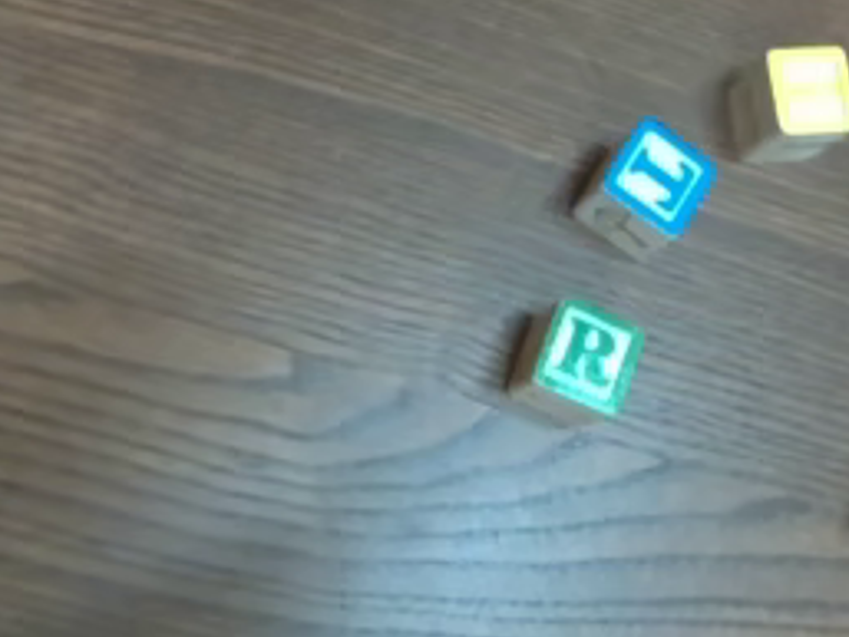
> If sunlight bounced off a mirror at the yellow cube seen at (794, 90) and landed on the green-edged cube seen at (583, 348), which way in the frame would the reflected light travel, right or left?
left
> Sliding the yellow cube seen at (794, 90) straight sideways out of the frame, which way is the shorter trip, right or left?
right
> If this photo were placed immediately to the right of another photo, would the blue-lettered cube seen at (639, 202) be closer to the join than to this photo's outer edge?
no
